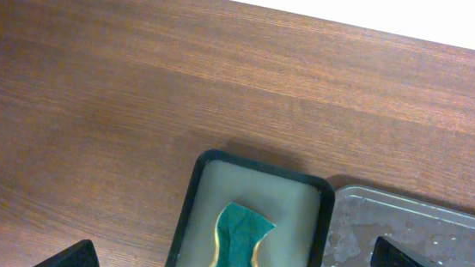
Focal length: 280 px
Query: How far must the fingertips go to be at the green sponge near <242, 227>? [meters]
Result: 0.273 meters.
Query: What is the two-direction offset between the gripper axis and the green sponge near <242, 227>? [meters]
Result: 0.008 meters to the right, then 0.170 meters down.
